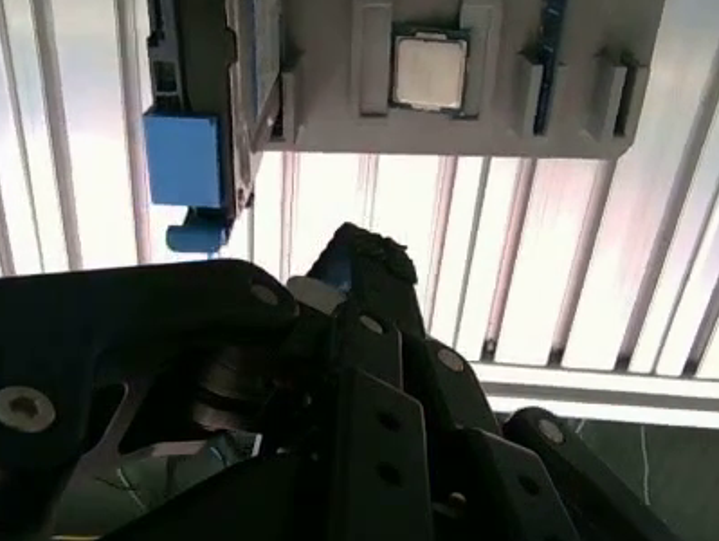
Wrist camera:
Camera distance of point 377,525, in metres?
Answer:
0.073 m
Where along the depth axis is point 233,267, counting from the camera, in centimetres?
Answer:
11.4 cm
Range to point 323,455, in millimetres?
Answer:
86 mm
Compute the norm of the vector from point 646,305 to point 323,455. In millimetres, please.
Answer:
365 mm
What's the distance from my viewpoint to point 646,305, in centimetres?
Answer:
41.1 cm
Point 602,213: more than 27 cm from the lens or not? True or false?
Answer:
true
